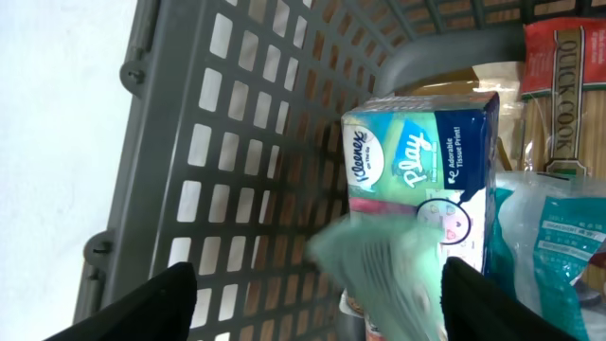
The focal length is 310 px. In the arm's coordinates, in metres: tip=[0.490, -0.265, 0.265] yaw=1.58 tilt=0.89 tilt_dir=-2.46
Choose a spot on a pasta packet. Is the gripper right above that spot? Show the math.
Pasta packet: at (564, 76)
Going straight down, the gripper lands at: (399, 261)
Offset right in the picture: about 0.087 m
Offset up in the picture: about 0.126 m
Picture right, in the arm's axes = (cos(yaw), sin(yaw)) = (cos(1.58), sin(1.58)) = (-0.009, 1.000)
Picture up, in the arm's axes = (-sin(yaw), cos(yaw)) = (-1.000, -0.009)
Move = offset right * picture right + offset up * picture up = 0.087 * (-0.009, 1.000) + 0.126 * (-1.000, -0.009) = (-0.127, 0.086) m
New position = tip + move = (0.490, -0.265) + (-0.127, 0.086) = (0.363, -0.179) m
Length of the move = sqrt((-0.127)^2 + 0.086^2) = 0.153 m
Lined up (within 0.02 m)? 0.153 >= 0.02, so no
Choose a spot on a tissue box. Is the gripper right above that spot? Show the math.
Tissue box: at (419, 138)
Going straight down, the gripper lands at: (399, 261)
Offset right in the picture: about 0.018 m
Offset up in the picture: about 0.060 m
Picture right, in the arm's axes = (cos(yaw), sin(yaw)) = (cos(1.58), sin(1.58)) = (-0.009, 1.000)
Picture up, in the arm's axes = (-sin(yaw), cos(yaw)) = (-1.000, -0.009)
Move = offset right * picture right + offset up * picture up = 0.018 * (-0.009, 1.000) + 0.060 * (-1.000, -0.009) = (-0.060, 0.017) m
New position = tip + move = (0.490, -0.265) + (-0.060, 0.017) = (0.430, -0.248) m
Length of the move = sqrt((-0.060)^2 + 0.017^2) = 0.062 m
Lined up (within 0.02 m)? 0.062 >= 0.02, so no
